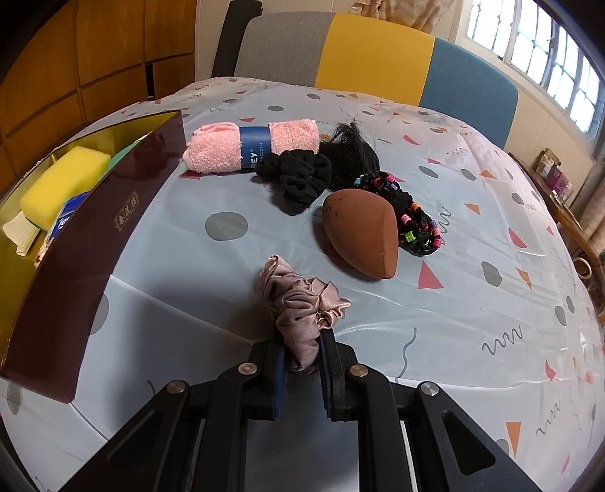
### Give a pixel on a brown sponge, and its distance along the optical axis in inches.
(359, 235), 5 inches

### Find the tablecloth. Give the pixel, then the depth in inches.
(472, 322), 5 inches

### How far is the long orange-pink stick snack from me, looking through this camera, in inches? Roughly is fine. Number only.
Not visible.

### What's the z-distance of pixel (135, 357) from the camera, in inches? Roughly is fine. Number only.
4

### Which of these is closer to the viewer: pixel (321, 189) or pixel (387, 113)?
pixel (321, 189)

